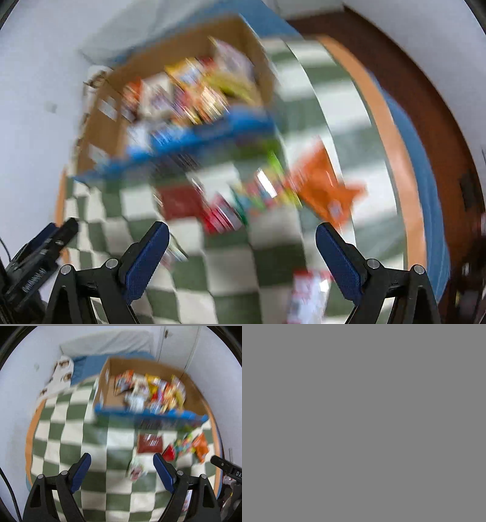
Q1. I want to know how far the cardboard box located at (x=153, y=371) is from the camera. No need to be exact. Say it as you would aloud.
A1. Three hundred nine millimetres.

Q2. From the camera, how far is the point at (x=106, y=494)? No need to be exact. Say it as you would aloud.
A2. Two hundred thirty-eight millimetres.

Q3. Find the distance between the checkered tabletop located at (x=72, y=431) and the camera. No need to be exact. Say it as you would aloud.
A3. Two hundred eighty-six millimetres.

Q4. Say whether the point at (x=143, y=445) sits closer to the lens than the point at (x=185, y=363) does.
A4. Yes.

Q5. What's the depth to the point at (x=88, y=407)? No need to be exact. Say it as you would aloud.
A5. Three hundred eight millimetres.

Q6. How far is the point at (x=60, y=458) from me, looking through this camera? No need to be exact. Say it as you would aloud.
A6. Two hundred fifty-nine millimetres.

